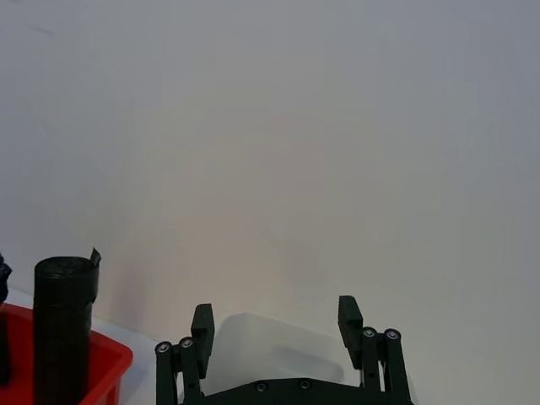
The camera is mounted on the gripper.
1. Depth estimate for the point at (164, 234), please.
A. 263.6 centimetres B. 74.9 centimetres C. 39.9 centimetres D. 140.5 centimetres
C
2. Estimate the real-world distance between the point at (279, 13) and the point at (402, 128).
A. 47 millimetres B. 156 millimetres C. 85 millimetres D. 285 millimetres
B
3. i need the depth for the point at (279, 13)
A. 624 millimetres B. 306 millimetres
B
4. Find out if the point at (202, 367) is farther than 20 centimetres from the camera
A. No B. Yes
A
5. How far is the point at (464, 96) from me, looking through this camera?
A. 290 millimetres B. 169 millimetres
A
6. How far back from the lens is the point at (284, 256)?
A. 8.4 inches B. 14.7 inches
B
